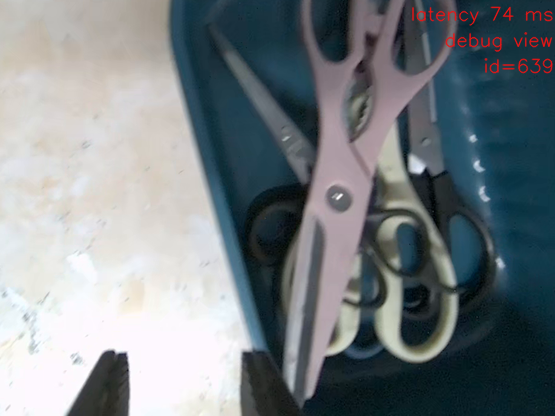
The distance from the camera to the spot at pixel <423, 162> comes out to 24.7 centimeters.
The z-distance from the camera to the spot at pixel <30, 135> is 19.4 centimeters.
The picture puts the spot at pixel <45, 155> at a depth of 19.8 centimeters.
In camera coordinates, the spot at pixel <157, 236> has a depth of 22.4 centimeters.
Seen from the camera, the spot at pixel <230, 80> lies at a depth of 21.6 centimeters.
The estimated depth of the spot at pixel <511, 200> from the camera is 25.5 centimeters.
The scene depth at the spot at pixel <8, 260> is 20.4 centimeters.
